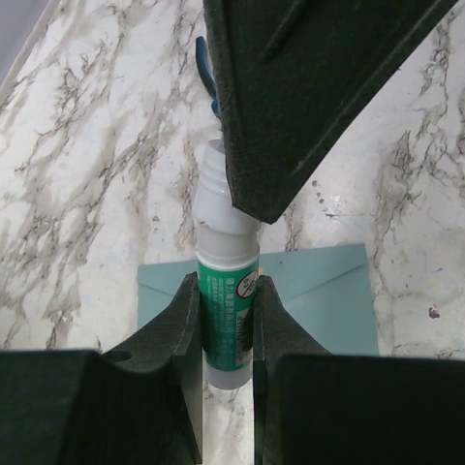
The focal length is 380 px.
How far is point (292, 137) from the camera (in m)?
0.087
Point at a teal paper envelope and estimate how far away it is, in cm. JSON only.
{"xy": [321, 283], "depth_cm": 33.8}
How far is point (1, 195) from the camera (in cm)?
45.5
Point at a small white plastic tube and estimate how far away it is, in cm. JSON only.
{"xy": [229, 249], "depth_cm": 10.6}
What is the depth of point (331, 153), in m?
0.373
